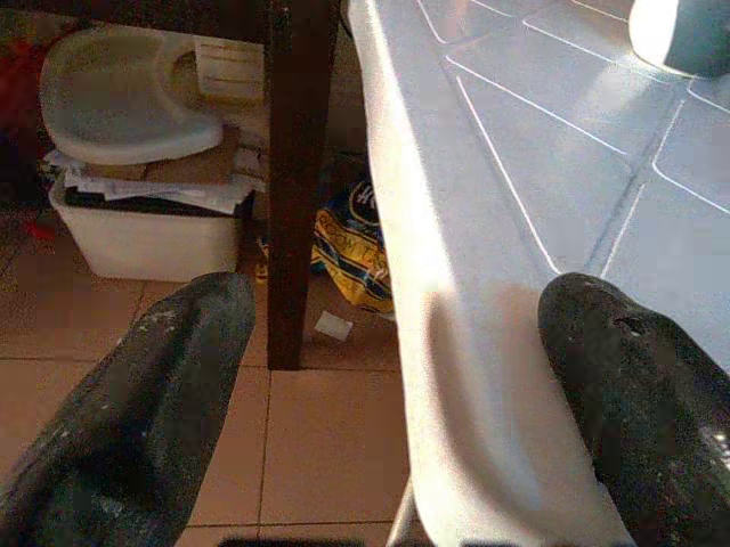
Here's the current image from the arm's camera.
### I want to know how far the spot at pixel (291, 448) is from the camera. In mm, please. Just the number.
759

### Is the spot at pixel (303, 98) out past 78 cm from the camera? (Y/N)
N

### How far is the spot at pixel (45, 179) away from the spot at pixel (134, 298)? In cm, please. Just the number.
29.4

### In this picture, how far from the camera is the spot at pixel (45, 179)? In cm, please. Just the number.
89.4

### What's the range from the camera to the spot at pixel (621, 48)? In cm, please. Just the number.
28.8

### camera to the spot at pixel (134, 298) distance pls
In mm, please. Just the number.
878

